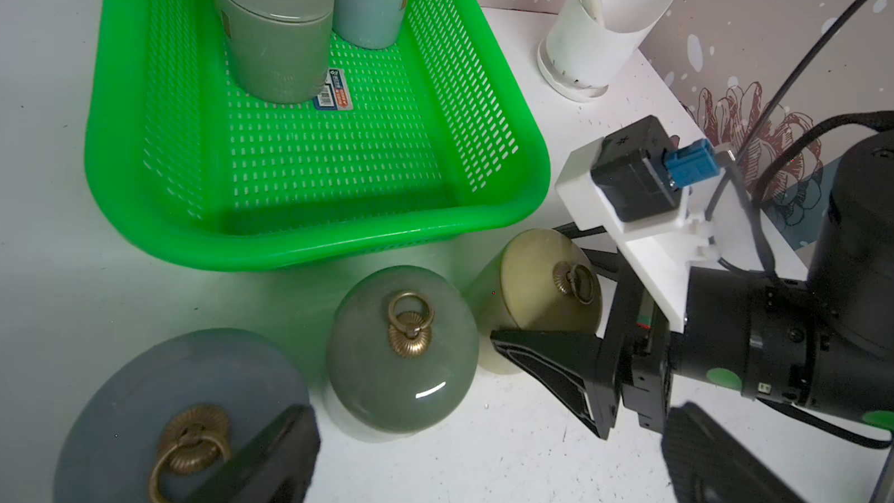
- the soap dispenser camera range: not in view
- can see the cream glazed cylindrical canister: yes
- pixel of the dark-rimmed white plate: not visible
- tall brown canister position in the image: not in frame
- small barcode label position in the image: x=332, y=92
